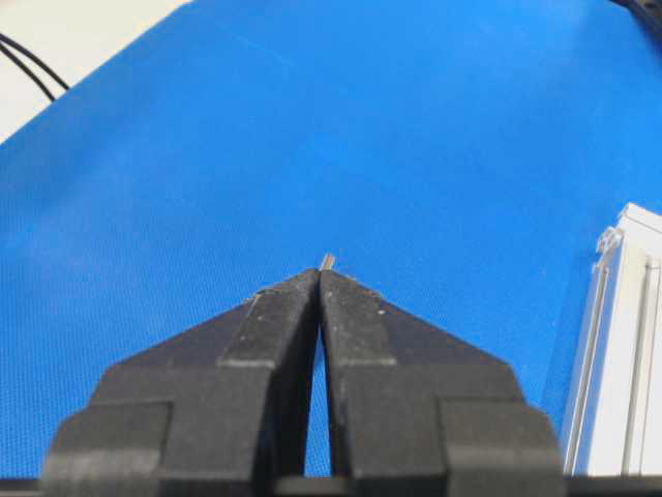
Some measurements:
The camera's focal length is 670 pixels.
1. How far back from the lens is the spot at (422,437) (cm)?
I'd estimate 6.9 centimetres.
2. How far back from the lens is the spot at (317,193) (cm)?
I'd estimate 32.3 centimetres.
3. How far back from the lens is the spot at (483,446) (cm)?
I'd estimate 6.7 centimetres.
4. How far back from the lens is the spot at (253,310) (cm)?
I'd estimate 11.6 centimetres.
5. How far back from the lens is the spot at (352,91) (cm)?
I'd estimate 38.0 centimetres.
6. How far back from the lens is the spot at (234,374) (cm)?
I'd estimate 7.9 centimetres.
